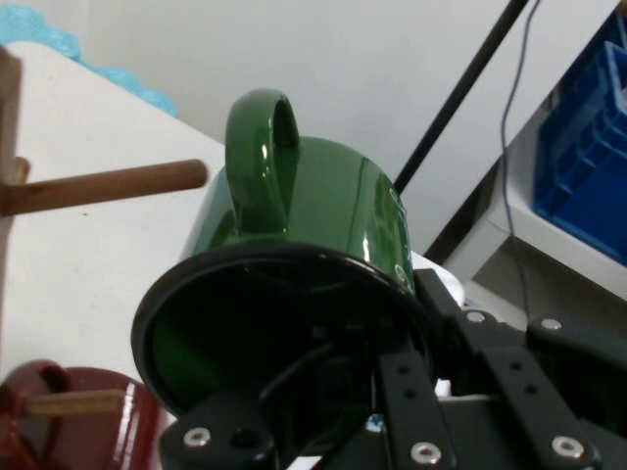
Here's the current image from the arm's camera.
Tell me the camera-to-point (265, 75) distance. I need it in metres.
approx. 1.161 m
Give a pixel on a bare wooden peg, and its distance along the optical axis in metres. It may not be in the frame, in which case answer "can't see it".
(108, 186), 0.184 m
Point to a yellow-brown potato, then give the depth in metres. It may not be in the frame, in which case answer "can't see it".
can't see it
